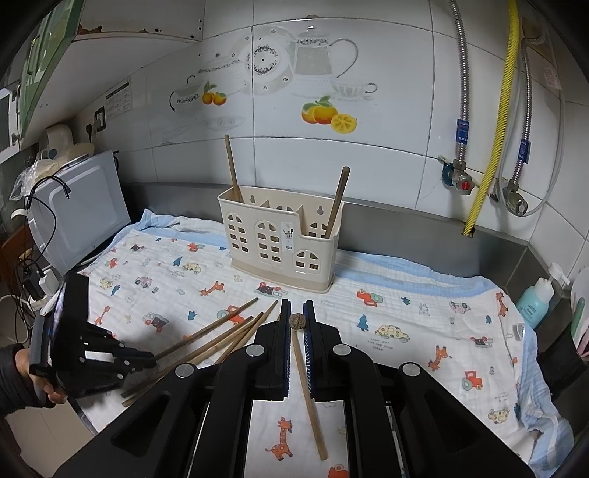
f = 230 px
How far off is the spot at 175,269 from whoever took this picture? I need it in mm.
Around 415 millimeters.
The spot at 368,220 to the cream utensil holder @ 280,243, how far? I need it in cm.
Around 18.2 centimeters.
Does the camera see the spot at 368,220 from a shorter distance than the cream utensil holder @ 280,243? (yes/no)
No.
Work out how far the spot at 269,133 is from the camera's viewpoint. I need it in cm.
Around 39.9 centimeters.
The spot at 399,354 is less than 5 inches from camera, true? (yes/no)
No.
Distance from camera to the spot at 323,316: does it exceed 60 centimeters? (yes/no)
No.
